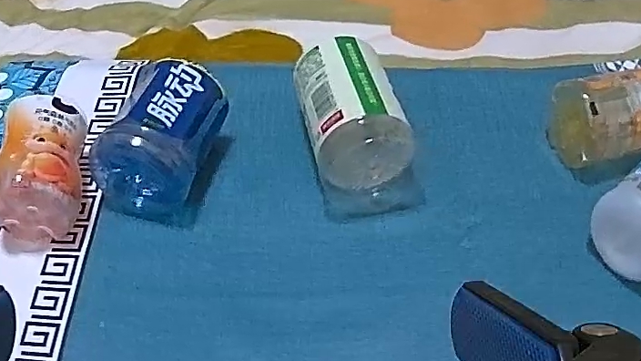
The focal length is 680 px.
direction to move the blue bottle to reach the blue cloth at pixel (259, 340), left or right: right
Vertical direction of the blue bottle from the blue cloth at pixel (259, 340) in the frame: up
